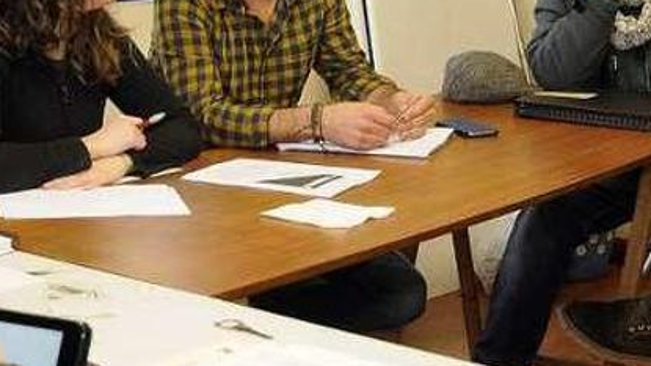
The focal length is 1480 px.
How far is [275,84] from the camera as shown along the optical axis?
337cm

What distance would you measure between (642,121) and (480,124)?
0.35m

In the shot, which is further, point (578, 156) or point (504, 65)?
point (504, 65)

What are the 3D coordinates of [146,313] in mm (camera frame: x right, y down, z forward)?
(-238, 173, 1956)

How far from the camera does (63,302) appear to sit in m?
2.01

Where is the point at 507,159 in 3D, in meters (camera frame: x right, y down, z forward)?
(0.36, -0.05, 3.01)

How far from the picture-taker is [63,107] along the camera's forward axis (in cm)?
283

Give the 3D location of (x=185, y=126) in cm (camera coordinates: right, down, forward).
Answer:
(-28, -11, 295)

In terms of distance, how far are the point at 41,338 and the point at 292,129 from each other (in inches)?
70.8

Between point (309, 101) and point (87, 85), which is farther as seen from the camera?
point (309, 101)

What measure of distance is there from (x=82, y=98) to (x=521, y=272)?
1.18 m

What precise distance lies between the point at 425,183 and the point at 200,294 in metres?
0.83

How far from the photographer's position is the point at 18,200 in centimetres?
258

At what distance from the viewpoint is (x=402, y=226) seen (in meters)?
2.47

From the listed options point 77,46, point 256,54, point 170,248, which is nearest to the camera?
point 170,248

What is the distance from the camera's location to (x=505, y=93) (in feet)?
12.0

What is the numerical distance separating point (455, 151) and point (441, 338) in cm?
116

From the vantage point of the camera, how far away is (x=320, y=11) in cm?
343

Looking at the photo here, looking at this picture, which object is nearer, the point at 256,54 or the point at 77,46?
the point at 77,46

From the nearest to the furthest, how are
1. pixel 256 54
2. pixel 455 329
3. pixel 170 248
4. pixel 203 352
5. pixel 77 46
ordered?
pixel 203 352
pixel 170 248
pixel 77 46
pixel 256 54
pixel 455 329

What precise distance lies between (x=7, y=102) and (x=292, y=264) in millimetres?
820

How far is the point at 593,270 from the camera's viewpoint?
4.79m

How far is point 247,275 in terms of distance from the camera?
2158 mm
